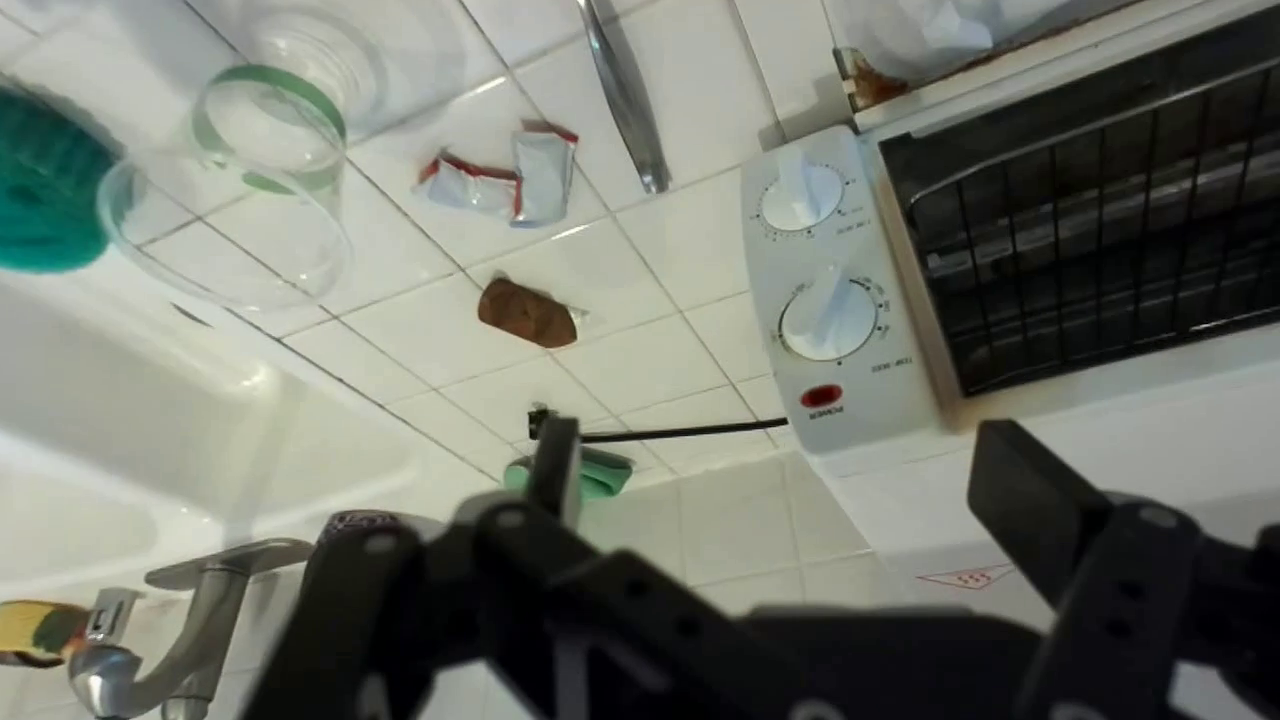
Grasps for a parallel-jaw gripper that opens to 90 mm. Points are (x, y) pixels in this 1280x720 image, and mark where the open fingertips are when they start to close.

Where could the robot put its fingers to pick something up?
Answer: [[468, 291], [584, 326]]

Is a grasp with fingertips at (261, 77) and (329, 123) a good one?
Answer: No

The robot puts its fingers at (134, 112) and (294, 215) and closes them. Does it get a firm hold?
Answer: No

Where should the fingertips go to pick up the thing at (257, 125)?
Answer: [[178, 67], [373, 151]]

